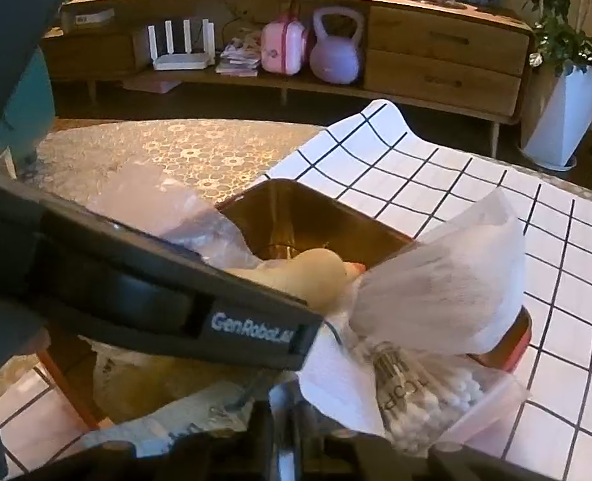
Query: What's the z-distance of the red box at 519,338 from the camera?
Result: Roughly 0.203 metres from the viewpoint.
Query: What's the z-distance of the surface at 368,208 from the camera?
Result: Roughly 0.397 metres from the viewpoint.
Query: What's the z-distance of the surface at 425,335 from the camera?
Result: Roughly 0.198 metres from the viewpoint.
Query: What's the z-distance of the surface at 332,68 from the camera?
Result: Roughly 1.521 metres from the viewpoint.
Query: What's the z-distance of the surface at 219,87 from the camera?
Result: Roughly 1.919 metres from the viewpoint.
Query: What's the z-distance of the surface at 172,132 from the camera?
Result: Roughly 0.511 metres from the viewpoint.
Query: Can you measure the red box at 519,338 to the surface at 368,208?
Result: roughly 0.211 metres
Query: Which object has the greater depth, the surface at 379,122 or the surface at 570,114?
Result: The surface at 570,114 is deeper.
